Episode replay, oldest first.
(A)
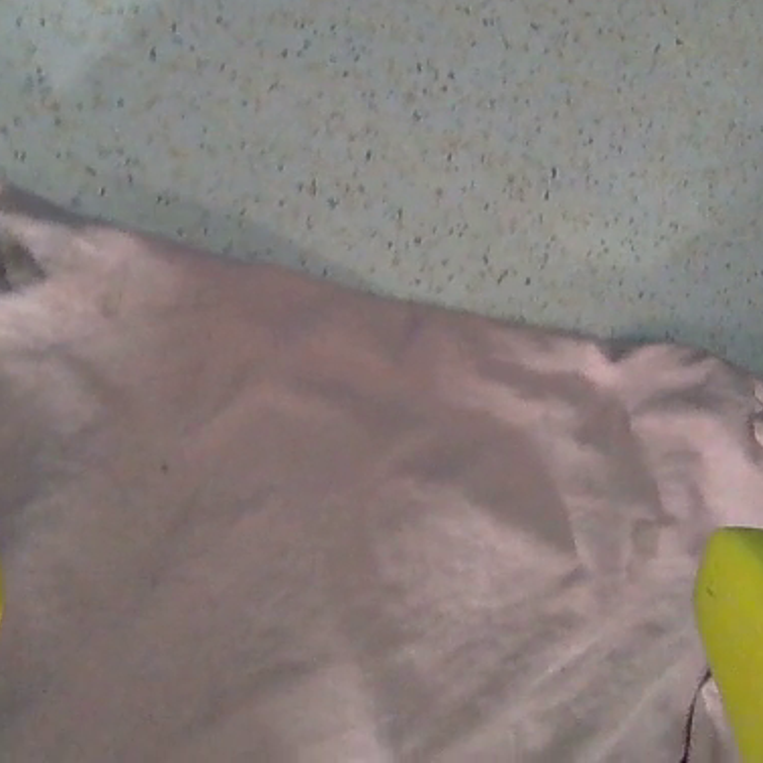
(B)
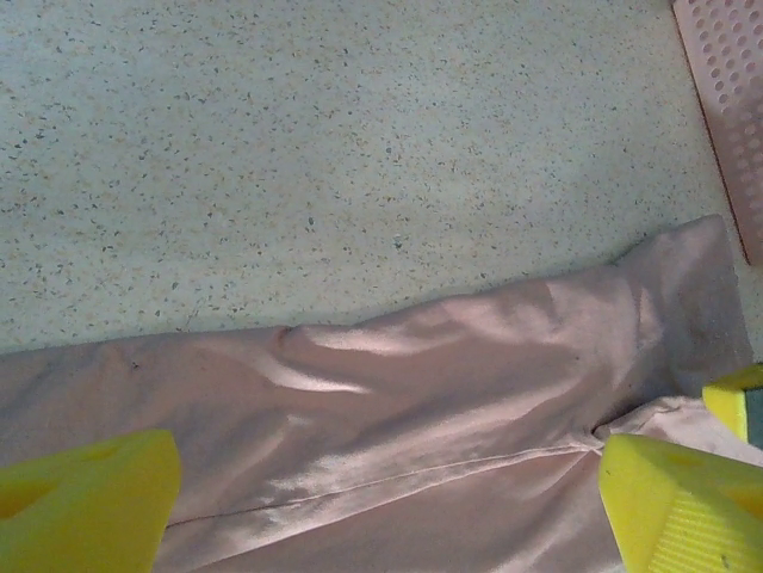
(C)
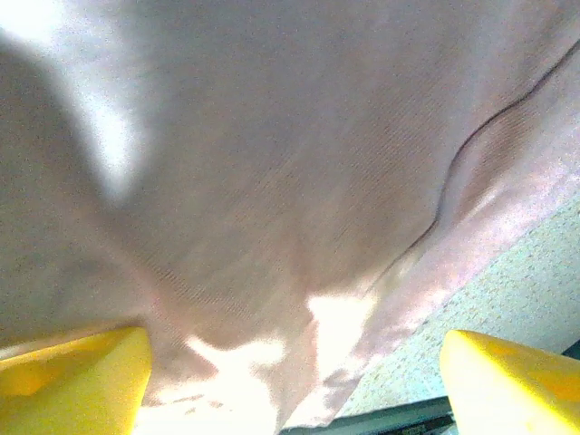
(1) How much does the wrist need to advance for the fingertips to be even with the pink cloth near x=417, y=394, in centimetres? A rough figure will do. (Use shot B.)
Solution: 18 centimetres
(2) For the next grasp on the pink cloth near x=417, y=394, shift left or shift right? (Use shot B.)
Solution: right
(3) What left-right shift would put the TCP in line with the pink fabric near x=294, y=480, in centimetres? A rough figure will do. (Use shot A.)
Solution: 2 centimetres left
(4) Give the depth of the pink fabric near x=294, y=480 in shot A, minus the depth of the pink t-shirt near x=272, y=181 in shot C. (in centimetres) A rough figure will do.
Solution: 20 centimetres
